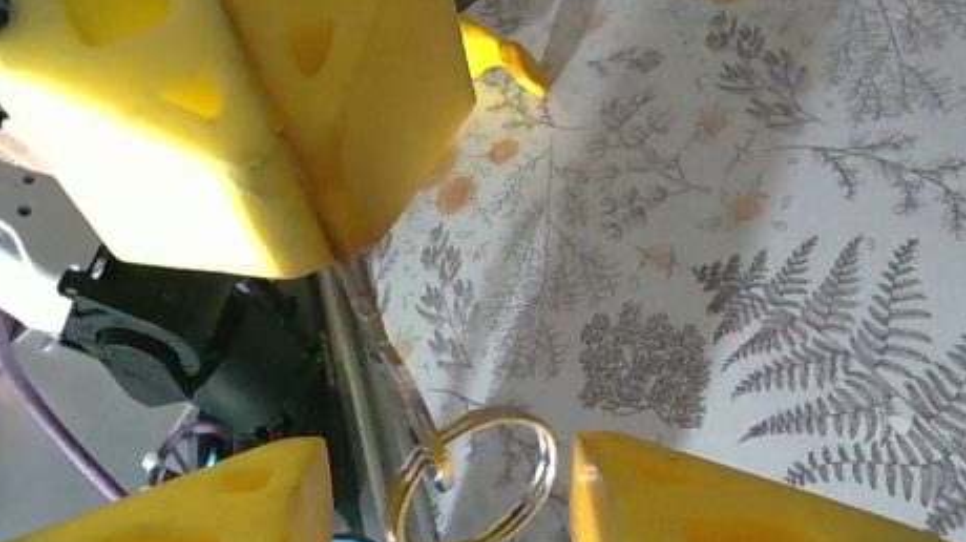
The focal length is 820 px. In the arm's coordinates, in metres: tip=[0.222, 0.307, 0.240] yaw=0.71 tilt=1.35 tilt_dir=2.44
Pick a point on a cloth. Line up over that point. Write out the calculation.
Cloth: pixel (786, 240)
Going straight down, the gripper lands: below the picture
Offset right in the picture ≈ 0.028 m
Offset up in the picture ≈ 0.194 m
Picture right, in the arm's axes = (cos(yaw), sin(yaw)) = (cos(0.71), sin(0.71)) = (0.758, 0.652)
Picture up, in the arm's axes = (-sin(yaw), cos(yaw)) = (-0.652, 0.758)
Move = offset right · picture right + offset up · picture up = 0.028 · (0.758, 0.652) + 0.194 · (-0.652, 0.758) = (-0.105, 0.165) m
Target = tip + move = (0.222, 0.307) + (-0.105, 0.165) = (0.117, 0.472) m
Length of the move = √((-0.105)² + 0.165²) = 0.196 m
Lined up to begin with (within 0.02 m)? 0.196 ≥ 0.02, so no
